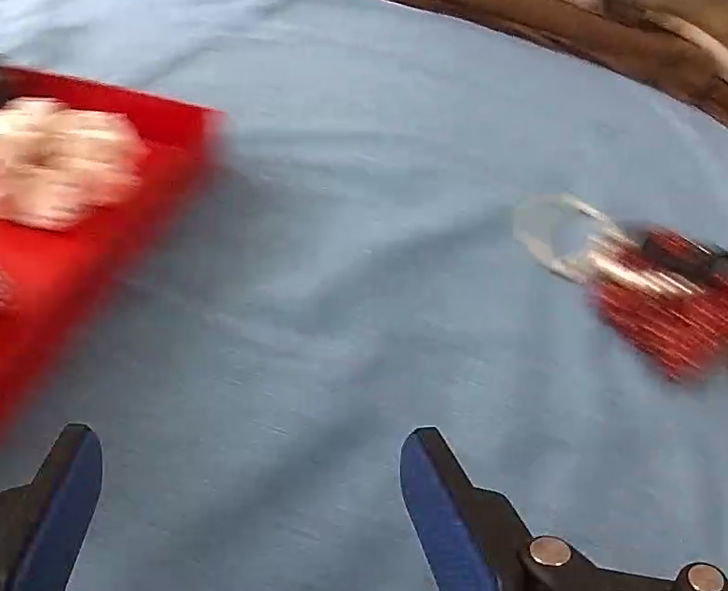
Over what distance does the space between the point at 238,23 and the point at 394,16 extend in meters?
0.147

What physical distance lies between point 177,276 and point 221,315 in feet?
0.106

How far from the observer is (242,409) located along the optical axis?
0.717 ft

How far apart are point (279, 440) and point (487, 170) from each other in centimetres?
21.5

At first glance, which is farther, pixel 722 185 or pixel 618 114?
pixel 618 114

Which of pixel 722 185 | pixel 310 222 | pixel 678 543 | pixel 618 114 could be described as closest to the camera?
pixel 678 543

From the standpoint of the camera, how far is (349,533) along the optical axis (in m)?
0.191

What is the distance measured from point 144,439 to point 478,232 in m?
0.200

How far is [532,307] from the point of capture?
0.904ft

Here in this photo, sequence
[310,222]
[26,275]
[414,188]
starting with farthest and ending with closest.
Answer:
[414,188] → [310,222] → [26,275]

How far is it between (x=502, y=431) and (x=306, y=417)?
8.1cm

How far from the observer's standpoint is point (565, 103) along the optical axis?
1.373 feet

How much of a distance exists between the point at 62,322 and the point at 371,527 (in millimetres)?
148

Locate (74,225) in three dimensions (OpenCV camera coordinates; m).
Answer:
(-0.145, -0.036, 0.261)

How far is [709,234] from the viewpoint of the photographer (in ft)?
1.101

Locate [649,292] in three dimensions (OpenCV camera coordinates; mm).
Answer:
(149, -1, 270)

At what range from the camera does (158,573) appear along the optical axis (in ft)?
0.553

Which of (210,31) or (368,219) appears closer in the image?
(368,219)

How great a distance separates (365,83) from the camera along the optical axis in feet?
1.300

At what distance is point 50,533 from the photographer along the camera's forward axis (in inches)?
2.95

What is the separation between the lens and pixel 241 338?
242mm

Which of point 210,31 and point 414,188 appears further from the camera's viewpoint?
point 210,31

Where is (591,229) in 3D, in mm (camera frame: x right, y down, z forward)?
(137, -38, 321)
